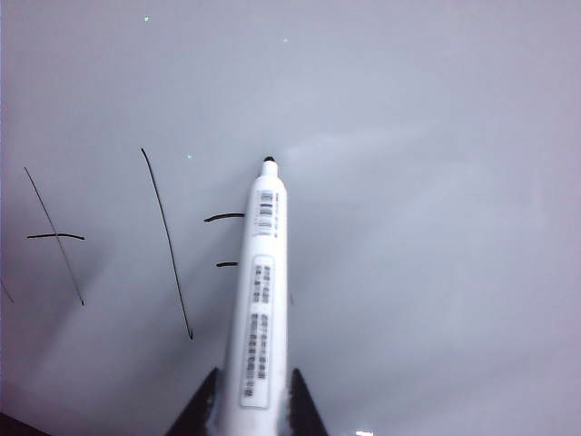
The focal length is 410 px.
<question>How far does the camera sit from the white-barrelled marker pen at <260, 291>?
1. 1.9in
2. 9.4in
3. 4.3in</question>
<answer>3.</answer>
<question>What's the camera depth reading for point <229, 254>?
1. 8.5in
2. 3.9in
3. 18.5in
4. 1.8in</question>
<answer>1.</answer>
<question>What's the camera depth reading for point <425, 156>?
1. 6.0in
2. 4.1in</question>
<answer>1.</answer>
